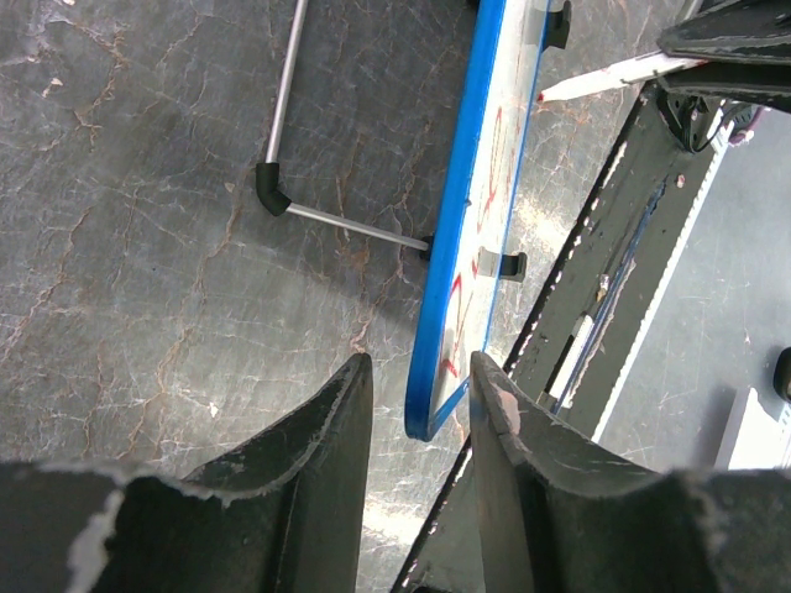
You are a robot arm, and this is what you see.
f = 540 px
Looking down the gripper's axis, how far ahead of the tips is the metal prop leg near (273, 198)? (in metres) Tell me briefly.
0.121 metres along the approach axis.
fingertips to the white marker near (642, 68), forward component along the approach axis only? (in metres) Tell me briefly.
Around 0.126 metres to go.
From the wrist camera view, is the white marker near (642, 68) on the gripper's left side? Reply YES or NO.
NO
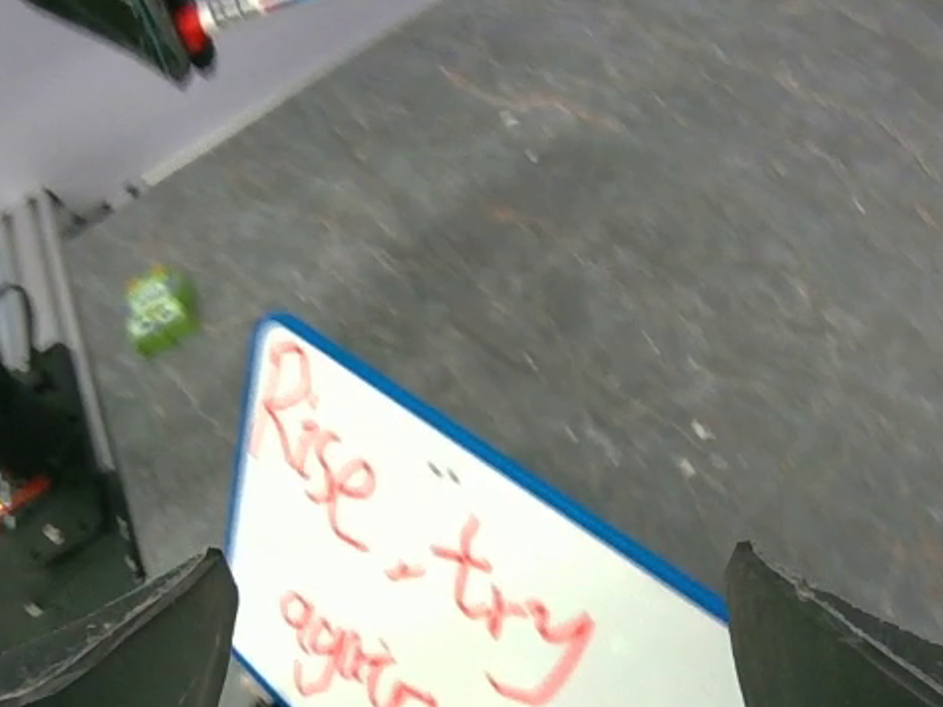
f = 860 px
Looking down the gripper's axis, how far ahead of the tips is the whiteboard near (491, 654)? (in metres) Tell me briefly.
0.085 metres along the approach axis.
